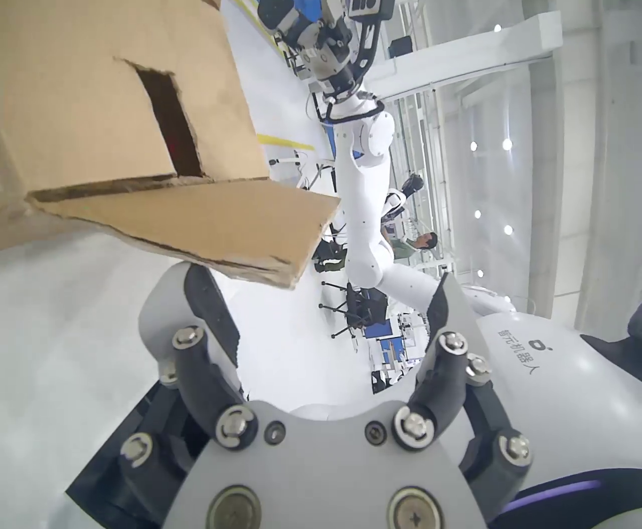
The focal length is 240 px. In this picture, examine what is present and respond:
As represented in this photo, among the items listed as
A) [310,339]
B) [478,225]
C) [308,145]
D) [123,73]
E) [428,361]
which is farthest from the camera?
[478,225]

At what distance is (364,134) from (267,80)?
3.341 meters

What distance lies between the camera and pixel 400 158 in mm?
6425

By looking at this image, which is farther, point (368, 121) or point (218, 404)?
point (368, 121)

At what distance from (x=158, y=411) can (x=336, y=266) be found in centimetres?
316.8

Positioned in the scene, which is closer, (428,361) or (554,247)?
(428,361)

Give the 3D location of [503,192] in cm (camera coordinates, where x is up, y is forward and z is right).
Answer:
(169.3, 540.8, 411.1)

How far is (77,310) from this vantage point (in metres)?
0.227

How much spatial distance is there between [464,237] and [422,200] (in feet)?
5.334

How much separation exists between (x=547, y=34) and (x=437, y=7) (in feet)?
8.165

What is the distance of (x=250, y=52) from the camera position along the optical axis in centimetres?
255.2

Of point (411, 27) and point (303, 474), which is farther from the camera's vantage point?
point (411, 27)

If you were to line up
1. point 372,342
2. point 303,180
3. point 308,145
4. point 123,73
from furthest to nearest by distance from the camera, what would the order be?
point 372,342, point 308,145, point 303,180, point 123,73

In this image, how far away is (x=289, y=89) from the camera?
148.23 inches

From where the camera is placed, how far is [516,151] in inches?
186.55

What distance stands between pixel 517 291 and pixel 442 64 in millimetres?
5319

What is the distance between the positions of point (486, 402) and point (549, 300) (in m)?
6.680

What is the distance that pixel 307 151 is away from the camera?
404.7cm

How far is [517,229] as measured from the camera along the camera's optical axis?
208.58 inches

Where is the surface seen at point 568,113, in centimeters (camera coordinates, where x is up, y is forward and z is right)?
(246.8, 347.4, 393.7)

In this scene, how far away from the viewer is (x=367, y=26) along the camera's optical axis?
1.096ft

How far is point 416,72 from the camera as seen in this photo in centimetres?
447.6

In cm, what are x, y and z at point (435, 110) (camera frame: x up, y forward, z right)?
(380.1, 572.2, 267.0)
